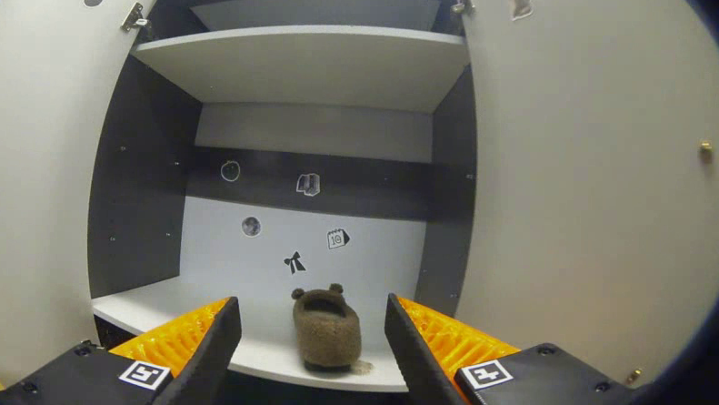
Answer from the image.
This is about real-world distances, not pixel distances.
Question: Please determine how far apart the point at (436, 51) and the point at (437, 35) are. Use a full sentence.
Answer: The straight-line distance between the point at (436, 51) and the point at (437, 35) is 2.8 centimetres.

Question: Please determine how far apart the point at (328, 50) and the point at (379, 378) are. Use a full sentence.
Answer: The straight-line distance between the point at (328, 50) and the point at (379, 378) is 47.3 centimetres.

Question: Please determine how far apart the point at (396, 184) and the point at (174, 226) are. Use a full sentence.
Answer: The straight-line distance between the point at (396, 184) and the point at (174, 226) is 45.7 centimetres.

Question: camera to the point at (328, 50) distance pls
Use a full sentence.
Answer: From the lens, the point at (328, 50) is about 34.2 centimetres away.

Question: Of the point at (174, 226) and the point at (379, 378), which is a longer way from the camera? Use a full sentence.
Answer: Of the point at (174, 226) and the point at (379, 378), the one farther from the camera is the point at (174, 226).

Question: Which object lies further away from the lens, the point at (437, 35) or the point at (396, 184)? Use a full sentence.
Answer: Of the point at (437, 35) and the point at (396, 184), the more distant from the viewpoint is the point at (396, 184).

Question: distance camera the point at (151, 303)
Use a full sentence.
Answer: The z-distance from the camera to the point at (151, 303) is 36.3 centimetres.

